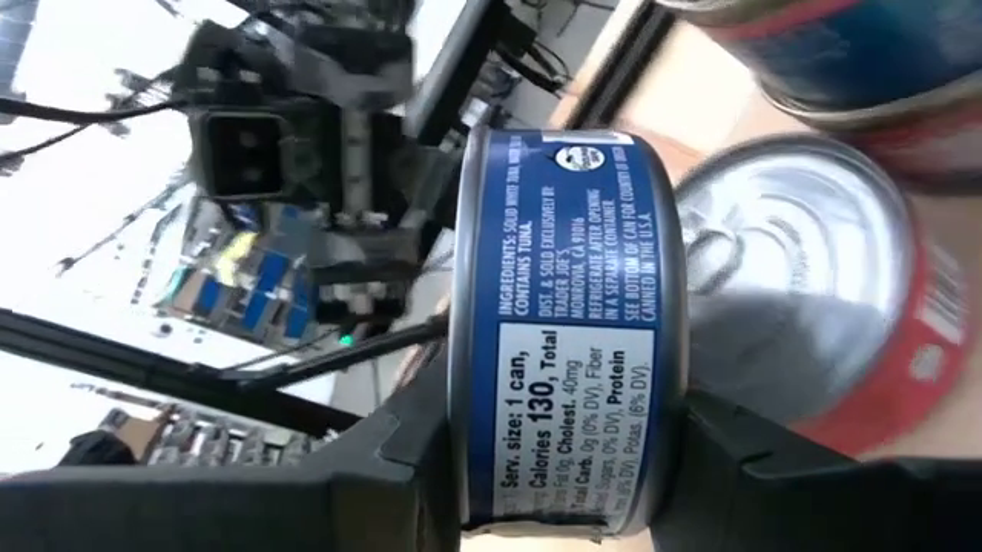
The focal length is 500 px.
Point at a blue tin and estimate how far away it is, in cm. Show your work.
Location: (560, 328)
Edges: (450, 329), (686, 335)
Span in the image = sqrt((686 - 450)**2 + (335 - 329)**2) = 236 px
Actual span ~ 3.6 cm
Distance from the camera = focal length * actual span / span in the image = 500 * 3.6 / 236 = 7.6 cm
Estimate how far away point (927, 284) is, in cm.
10.8
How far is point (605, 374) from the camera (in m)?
0.074
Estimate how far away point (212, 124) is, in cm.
26.9
